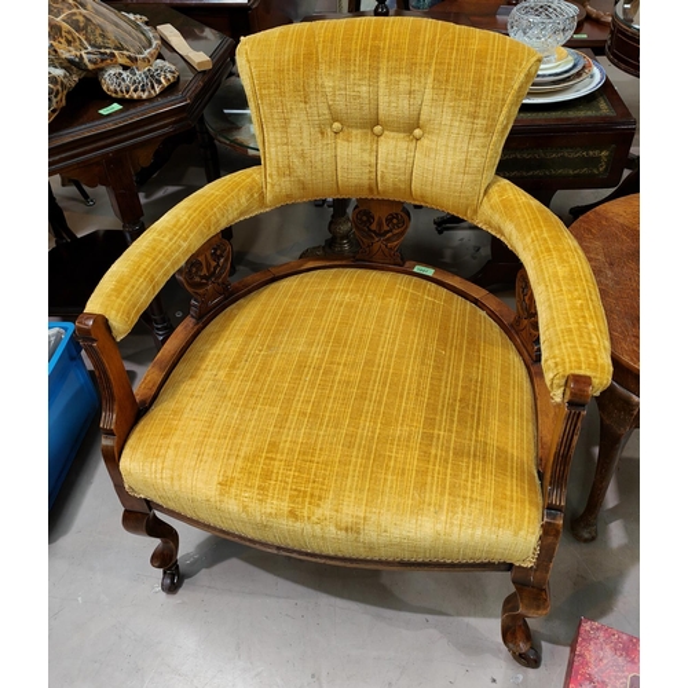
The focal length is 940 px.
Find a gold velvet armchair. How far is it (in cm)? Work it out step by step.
Location: (363, 332)
Edge pixels: (336, 563), (391, 18)
Span in pixels = sqrt((391 - 336)^2 + (563 - 18)^2) = 548 px
Physical span ≈ 82.7 cm
Distance from the camera = focal length * physical span / span in pixels = 940 * 82.7 / 548 = 141.9 cm
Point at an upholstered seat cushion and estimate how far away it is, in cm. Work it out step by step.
Location: (348, 425)
Edge pixels: (150, 409), (534, 442)
Span in pixels = sqrt((534 - 150)^2 + (442 - 409)^2) = 385 px
Physical span ≈ 56.4 cm
Distance from the camera = focal length * physical span / span in pixels = 940 * 56.4 / 385 = 137.7 cm
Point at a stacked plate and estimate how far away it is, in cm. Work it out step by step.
Location: (566, 79)
Edge pixels: (523, 101), (600, 65)
Span in pixels = sqrt((600 - 523)^2 + (101 - 65)^2) = 85 px
Physical span ≈ 16.2 cm
Distance from the camera = focal length * physical span / span in pixels = 940 * 16.2 / 85 = 179.2 cm
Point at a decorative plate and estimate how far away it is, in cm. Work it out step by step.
Location: (571, 90)
Edge pixels: (523, 103), (606, 74)
Span in pixels = sqrt((606 - 523)^2 + (103 - 74)^2) = 88 px
Physical span ≈ 16.8 cm
Distance from the camera = focal length * physical span / span in pixels = 940 * 16.8 / 88 = 179.5 cm
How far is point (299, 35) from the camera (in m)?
1.450
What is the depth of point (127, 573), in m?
1.681
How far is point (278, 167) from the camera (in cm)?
152.2
